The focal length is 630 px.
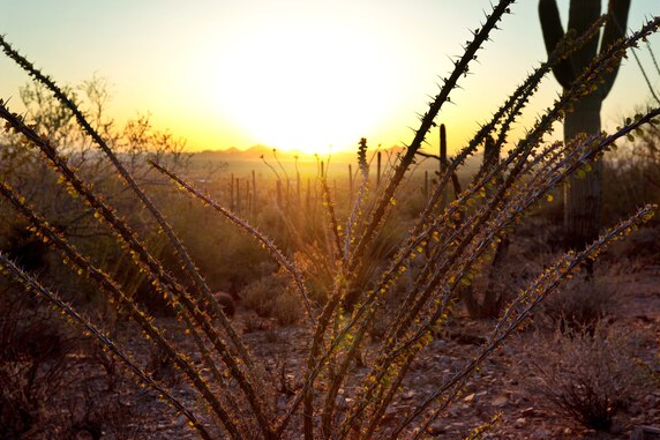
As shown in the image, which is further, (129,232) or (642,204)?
(642,204)

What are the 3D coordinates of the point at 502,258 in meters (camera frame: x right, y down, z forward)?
(2.09, 0.46, 7.60)

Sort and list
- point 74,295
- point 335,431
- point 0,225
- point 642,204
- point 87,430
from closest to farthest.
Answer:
point 335,431
point 87,430
point 0,225
point 74,295
point 642,204

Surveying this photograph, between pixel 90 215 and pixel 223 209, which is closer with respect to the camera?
pixel 223 209

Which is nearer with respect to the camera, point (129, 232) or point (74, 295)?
point (129, 232)

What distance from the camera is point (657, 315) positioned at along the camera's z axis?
23.8 ft

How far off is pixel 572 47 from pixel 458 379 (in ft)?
3.74

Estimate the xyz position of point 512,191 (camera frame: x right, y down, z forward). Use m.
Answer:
(0.58, -0.09, 2.01)

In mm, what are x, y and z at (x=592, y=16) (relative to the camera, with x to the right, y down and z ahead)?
(4732, -3659, 11359)

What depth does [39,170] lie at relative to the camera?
8.45m

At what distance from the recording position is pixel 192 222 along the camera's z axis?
43.1ft

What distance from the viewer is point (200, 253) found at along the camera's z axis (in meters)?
11.5

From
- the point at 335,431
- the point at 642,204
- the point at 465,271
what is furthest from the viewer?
the point at 642,204

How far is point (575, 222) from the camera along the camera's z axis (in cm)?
1176

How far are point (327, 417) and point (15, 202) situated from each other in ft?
3.95

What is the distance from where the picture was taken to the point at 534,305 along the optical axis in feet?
6.68

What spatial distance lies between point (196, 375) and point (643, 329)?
5867 mm

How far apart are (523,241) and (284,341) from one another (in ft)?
31.4

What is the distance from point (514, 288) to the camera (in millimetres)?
7287

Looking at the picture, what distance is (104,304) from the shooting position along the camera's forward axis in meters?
7.44

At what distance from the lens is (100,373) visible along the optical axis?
19.3 feet

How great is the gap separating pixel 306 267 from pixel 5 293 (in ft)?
12.1

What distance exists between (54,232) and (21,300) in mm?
3923
